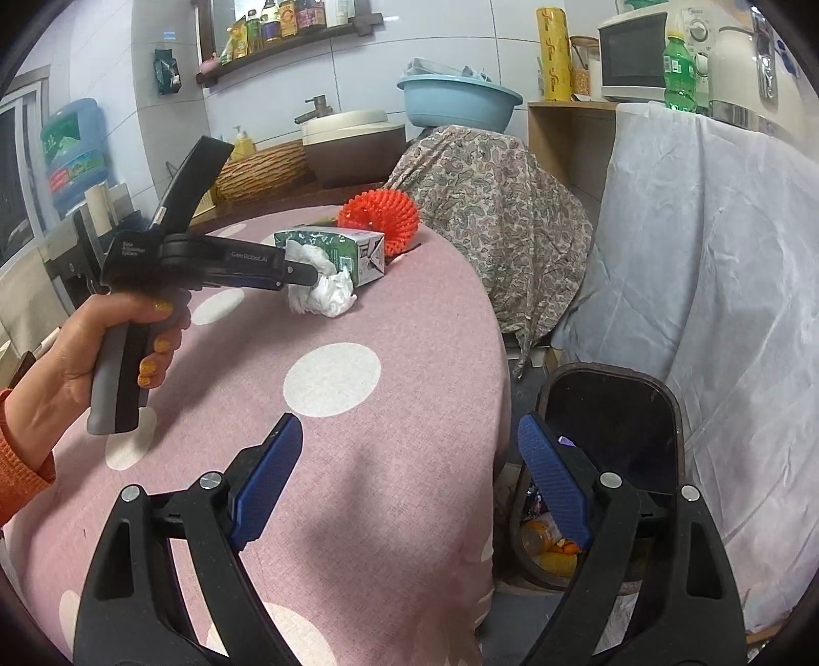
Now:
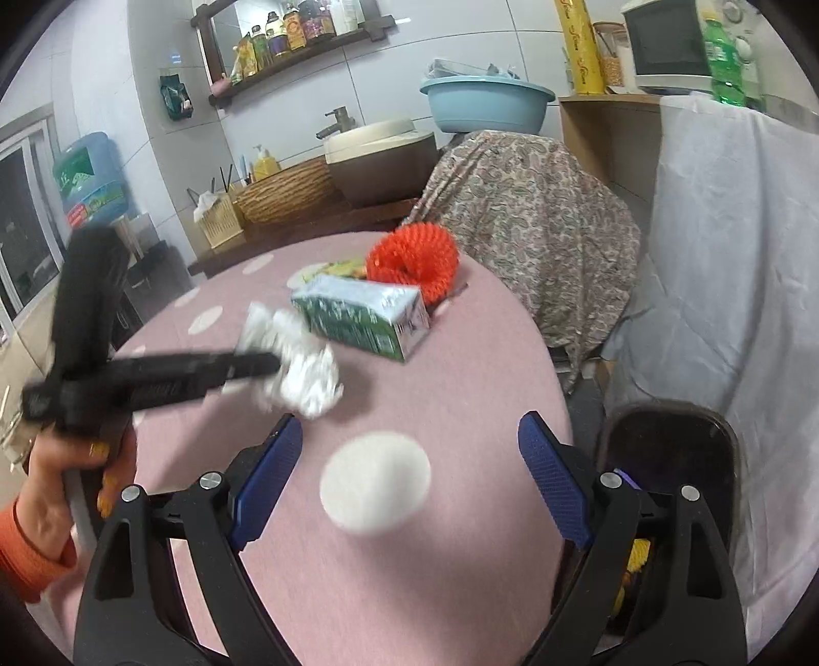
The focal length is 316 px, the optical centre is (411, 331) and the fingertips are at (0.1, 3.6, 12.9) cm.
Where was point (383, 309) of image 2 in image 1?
[351, 235]
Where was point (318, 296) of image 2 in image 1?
[298, 231]
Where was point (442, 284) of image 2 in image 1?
[399, 242]
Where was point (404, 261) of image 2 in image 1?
[371, 217]
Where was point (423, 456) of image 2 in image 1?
[374, 358]
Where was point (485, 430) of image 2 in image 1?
[428, 339]
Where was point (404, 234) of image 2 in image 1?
[374, 195]
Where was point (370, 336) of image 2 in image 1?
[336, 257]
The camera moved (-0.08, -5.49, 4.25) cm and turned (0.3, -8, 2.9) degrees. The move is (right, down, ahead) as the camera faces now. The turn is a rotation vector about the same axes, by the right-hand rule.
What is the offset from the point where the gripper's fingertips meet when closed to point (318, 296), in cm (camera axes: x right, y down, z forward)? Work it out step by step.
Same point in image 1: (298, 231)
Lens distortion: too large to triangulate
Depth ≈ 26.1 cm
Right of the camera ≈ -7.9 cm
Down from the camera ≈ -2.9 cm
From the fingertips = (right, down, depth) - fingertips = (-7.9, -2.9, 26.1) - (0.1, 3.6, 12.9) = (-8.0, -6.5, 13.2) cm
Between the fingers? no
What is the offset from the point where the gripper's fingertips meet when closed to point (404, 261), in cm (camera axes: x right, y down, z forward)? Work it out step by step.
Same point in image 1: (371, 217)
Lens distortion: too large to triangulate
Depth ≈ 27.3 cm
Right of the camera ≈ -0.6 cm
Down from the camera ≈ -6.2 cm
From the fingertips = (right, down, depth) - fingertips = (-0.6, -6.2, 27.3) - (0.1, 3.6, 12.9) = (-0.7, -9.8, 14.4) cm
Between the fingers? no
